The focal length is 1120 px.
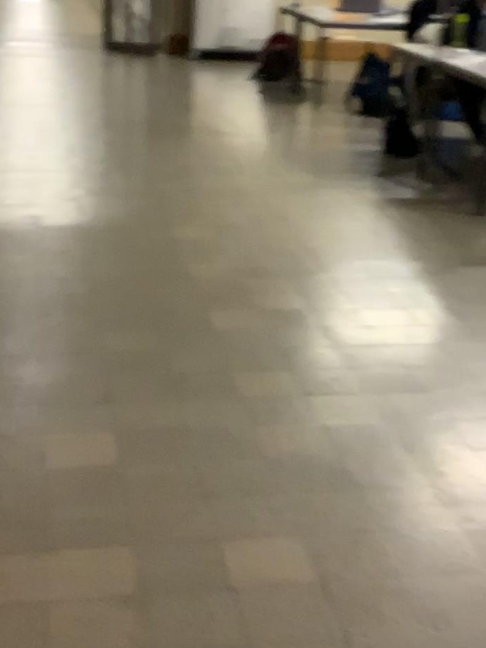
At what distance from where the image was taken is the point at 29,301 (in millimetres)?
4087

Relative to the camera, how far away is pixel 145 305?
4.11 m

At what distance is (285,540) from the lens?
8.77ft

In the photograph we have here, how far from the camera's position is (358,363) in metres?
3.74

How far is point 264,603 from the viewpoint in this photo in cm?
243

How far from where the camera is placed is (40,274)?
4364 millimetres

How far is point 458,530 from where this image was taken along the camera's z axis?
277 cm

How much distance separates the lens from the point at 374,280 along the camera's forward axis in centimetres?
458

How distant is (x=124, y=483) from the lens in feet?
9.46
